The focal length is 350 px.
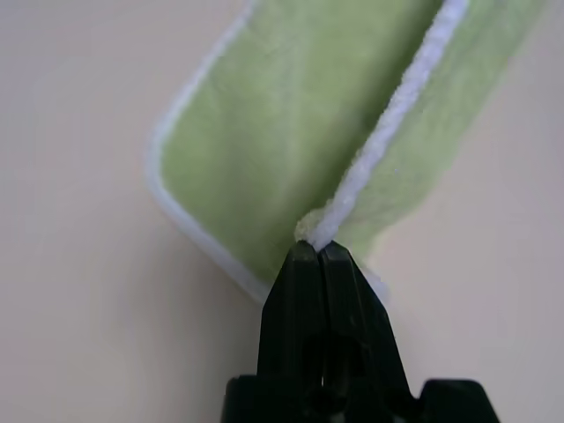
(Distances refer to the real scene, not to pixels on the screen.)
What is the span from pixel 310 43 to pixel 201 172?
10.4 cm

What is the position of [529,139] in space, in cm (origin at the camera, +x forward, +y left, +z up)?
(19.9, -14.2, 4.3)

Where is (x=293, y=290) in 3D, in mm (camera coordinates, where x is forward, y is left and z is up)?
(86, -3, -19)

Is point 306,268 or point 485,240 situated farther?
point 485,240

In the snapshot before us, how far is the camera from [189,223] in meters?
0.196

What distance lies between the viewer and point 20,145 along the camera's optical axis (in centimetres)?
21.3

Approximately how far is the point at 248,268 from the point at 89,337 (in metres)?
0.092

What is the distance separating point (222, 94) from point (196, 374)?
6.25 inches

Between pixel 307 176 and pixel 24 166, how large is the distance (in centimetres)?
17.1

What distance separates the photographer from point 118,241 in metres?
0.195

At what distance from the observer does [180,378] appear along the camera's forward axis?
17.7cm

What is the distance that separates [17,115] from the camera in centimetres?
21.8

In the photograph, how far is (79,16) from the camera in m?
0.234

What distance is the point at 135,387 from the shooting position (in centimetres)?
17.7

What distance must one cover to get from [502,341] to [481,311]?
0.055ft

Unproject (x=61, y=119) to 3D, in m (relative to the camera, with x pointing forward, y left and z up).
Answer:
(0.216, 0.138, 0.059)

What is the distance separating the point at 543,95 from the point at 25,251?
0.314 metres

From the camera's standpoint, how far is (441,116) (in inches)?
6.90

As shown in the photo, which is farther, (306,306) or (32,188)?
(32,188)

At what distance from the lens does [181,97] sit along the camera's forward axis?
21.5 cm

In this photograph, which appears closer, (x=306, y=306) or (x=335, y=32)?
(x=306, y=306)
